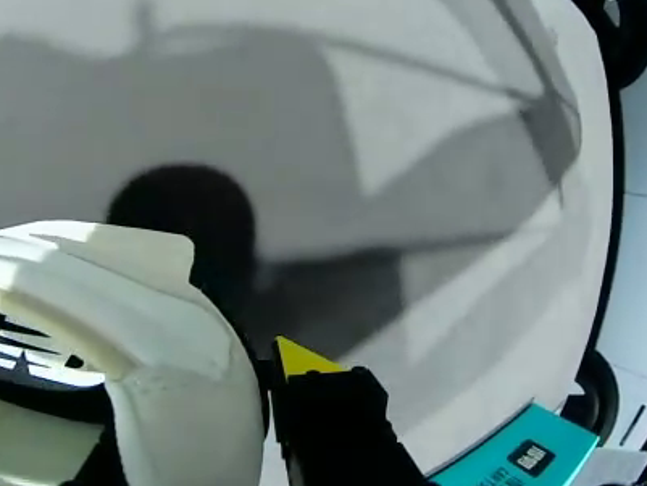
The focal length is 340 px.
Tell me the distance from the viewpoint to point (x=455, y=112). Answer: 0.221 m
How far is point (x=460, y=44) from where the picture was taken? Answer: 0.218 m
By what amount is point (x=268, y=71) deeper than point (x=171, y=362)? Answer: 0.077 m
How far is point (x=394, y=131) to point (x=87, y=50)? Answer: 0.175 m
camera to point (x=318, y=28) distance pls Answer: 0.164 m
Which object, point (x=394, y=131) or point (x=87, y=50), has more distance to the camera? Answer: Point (x=394, y=131)
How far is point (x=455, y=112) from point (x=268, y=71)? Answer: 0.140 m
